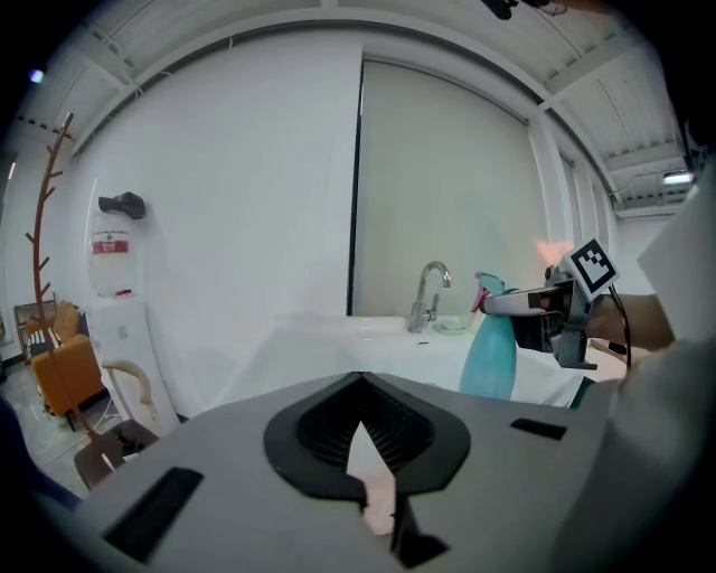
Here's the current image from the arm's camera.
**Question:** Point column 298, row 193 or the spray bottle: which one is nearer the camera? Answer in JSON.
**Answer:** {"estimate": "spray bottle"}

